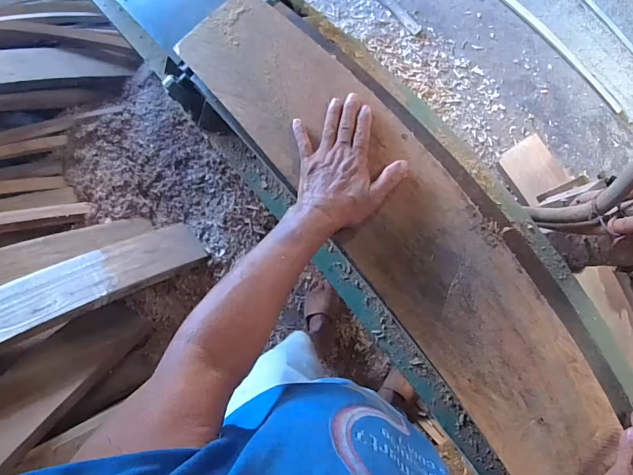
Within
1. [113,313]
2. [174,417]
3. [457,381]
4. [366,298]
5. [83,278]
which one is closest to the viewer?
[174,417]

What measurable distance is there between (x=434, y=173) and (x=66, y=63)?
1561 millimetres

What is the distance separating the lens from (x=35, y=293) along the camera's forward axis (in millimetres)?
914

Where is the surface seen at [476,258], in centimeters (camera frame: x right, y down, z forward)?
(19.0, 2.2, 46.8)

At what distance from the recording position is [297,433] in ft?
0.871

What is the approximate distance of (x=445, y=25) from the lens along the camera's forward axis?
1352 millimetres

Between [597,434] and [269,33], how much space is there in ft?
2.367

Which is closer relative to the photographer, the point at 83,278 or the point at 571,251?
the point at 571,251

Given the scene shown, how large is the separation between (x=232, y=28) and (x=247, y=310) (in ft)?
1.502

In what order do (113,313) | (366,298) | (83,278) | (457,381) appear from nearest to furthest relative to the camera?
(457,381), (366,298), (83,278), (113,313)

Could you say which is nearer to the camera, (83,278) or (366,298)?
(366,298)

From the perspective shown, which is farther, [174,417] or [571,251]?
[571,251]

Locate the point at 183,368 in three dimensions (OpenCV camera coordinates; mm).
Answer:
(-103, 100, 297)

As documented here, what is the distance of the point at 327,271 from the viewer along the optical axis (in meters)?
0.628

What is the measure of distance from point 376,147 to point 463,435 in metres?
0.431

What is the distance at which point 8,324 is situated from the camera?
2.659ft

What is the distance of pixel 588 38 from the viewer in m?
1.186

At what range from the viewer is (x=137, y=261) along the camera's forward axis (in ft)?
3.910

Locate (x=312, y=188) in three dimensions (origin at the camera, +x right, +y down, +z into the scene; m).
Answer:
(-0.005, -0.058, 0.489)

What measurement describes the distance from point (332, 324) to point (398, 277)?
2.656 ft

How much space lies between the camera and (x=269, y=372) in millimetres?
676

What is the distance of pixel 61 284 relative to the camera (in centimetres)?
97.9

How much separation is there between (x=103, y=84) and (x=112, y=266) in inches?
32.85
